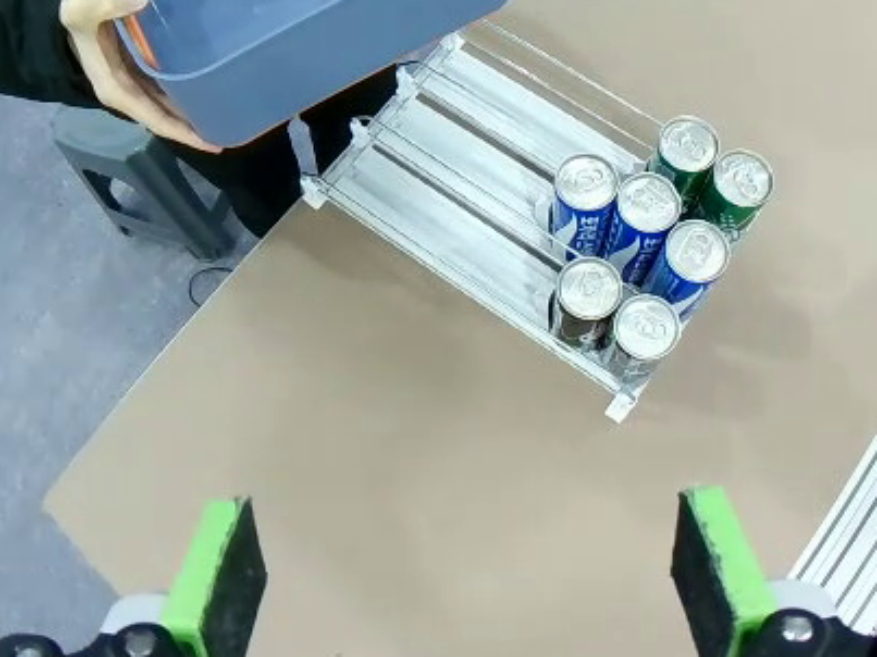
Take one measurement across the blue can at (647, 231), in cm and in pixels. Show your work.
True span ≈ 4.6 cm
Edge pixels: (615, 214), (665, 241)
Span in the image = √((665 − 615)² + (241 − 214)²) = 57 px
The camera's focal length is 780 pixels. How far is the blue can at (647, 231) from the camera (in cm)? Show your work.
Depth = focal length × true span ÷ span in the image = 780 × 4.6 ÷ 57 = 62.9 cm
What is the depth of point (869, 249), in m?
0.729
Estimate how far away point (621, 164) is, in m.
0.767
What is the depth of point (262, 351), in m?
0.727
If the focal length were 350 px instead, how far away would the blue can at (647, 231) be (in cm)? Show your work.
Depth = focal length × true span ÷ span in the image = 350 × 4.6 ÷ 57 = 28.2 cm
